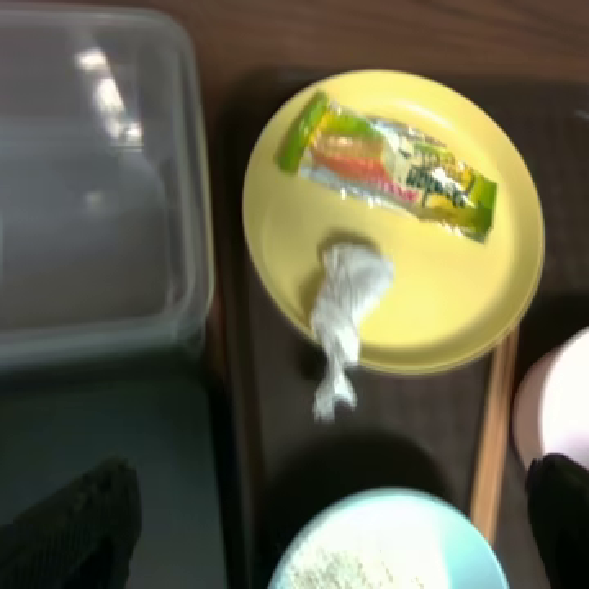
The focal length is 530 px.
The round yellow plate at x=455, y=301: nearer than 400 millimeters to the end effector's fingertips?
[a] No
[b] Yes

[b]

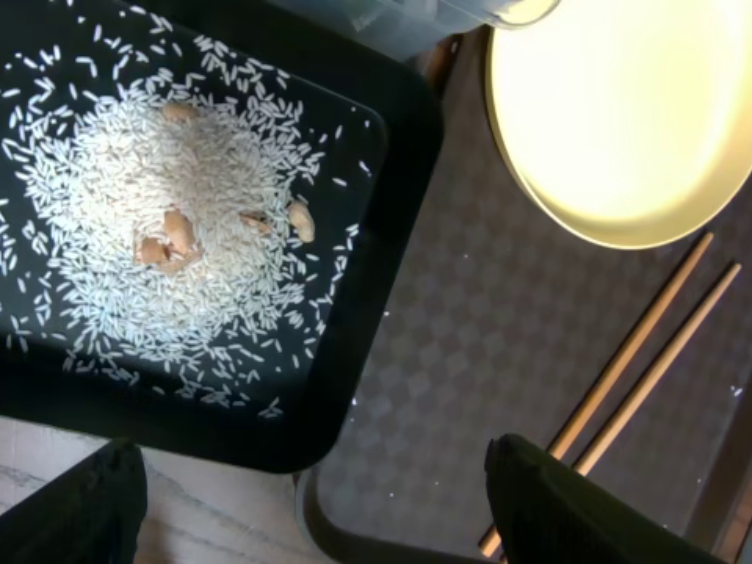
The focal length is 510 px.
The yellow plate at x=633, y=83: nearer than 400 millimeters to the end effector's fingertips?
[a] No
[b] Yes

[b]

